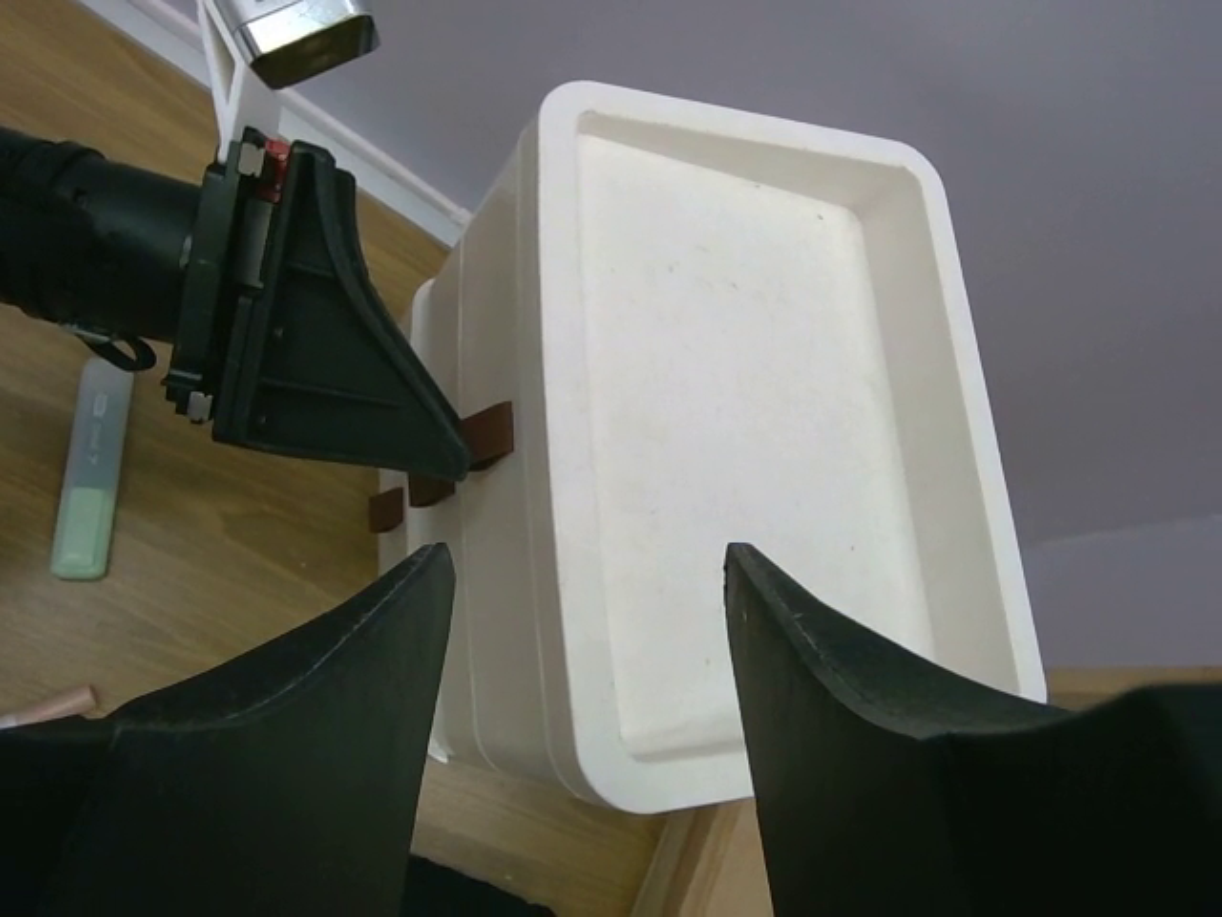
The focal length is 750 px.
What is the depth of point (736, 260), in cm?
33.0
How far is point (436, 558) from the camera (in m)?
0.14
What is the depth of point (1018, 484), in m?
0.64
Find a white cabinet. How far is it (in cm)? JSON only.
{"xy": [745, 344], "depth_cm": 32.0}
